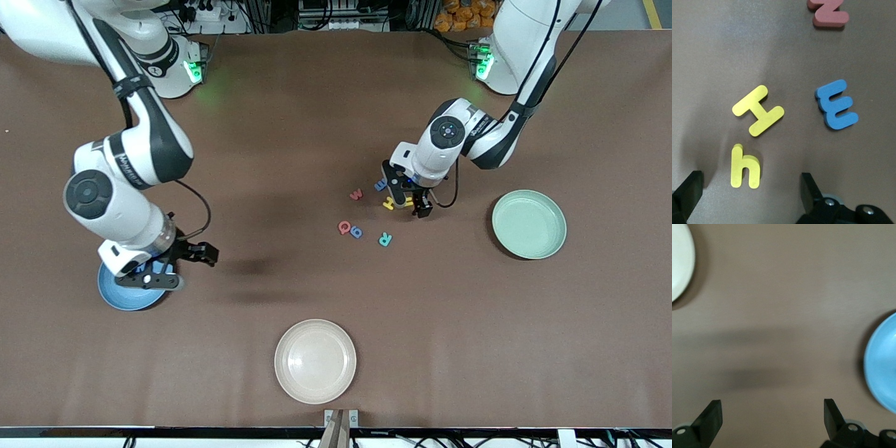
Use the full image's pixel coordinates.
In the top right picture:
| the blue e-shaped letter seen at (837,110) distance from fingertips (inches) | 4 |
